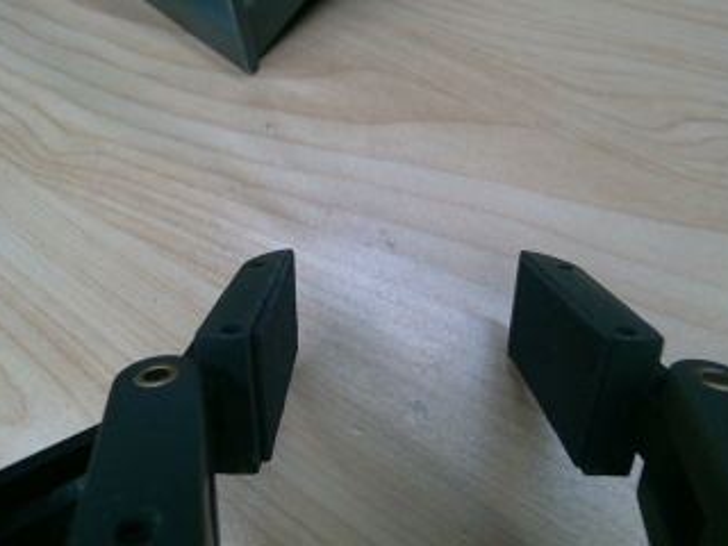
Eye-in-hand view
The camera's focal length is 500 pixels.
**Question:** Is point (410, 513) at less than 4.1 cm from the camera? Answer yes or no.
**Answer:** No.

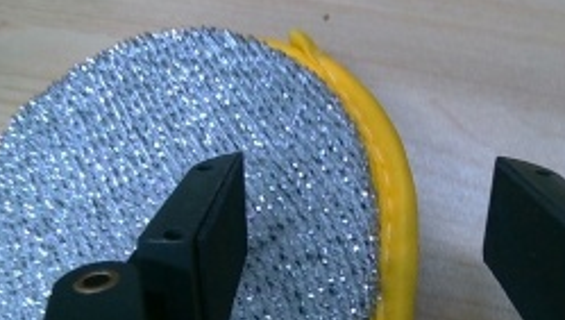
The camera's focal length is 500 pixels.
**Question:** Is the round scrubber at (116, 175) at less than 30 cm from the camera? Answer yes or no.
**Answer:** Yes.

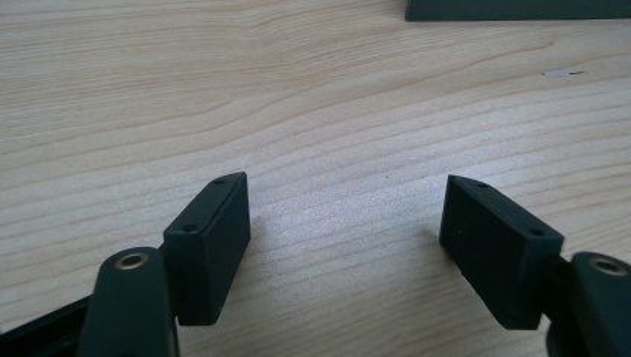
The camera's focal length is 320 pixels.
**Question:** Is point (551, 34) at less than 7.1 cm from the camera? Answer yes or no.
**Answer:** No.

